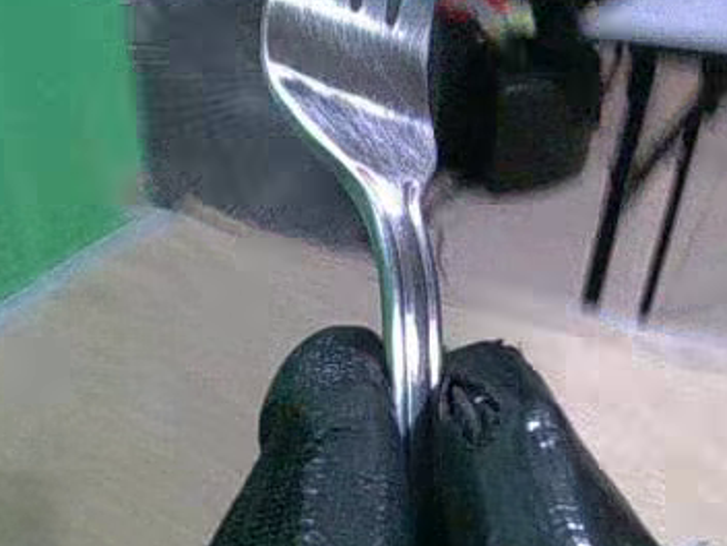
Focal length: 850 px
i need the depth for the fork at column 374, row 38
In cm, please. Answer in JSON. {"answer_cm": 12.1}
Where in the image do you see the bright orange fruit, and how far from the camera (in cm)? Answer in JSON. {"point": null, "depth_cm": null}
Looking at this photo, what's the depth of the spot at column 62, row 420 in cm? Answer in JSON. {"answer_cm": 33.7}
